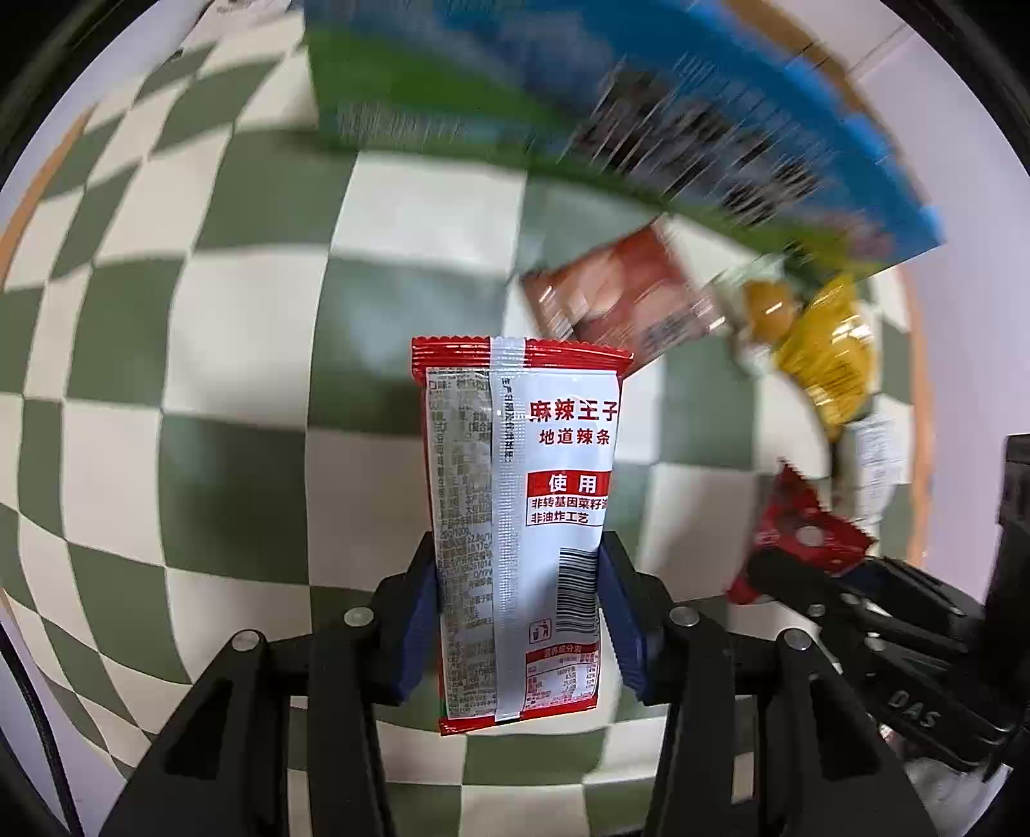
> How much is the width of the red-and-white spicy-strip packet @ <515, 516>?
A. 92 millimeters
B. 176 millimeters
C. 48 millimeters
C
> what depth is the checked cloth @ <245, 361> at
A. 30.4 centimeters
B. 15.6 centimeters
B
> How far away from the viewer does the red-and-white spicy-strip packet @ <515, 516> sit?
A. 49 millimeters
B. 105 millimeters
B
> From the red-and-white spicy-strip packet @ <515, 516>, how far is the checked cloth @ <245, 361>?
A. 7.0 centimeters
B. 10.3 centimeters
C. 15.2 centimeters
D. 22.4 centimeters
C
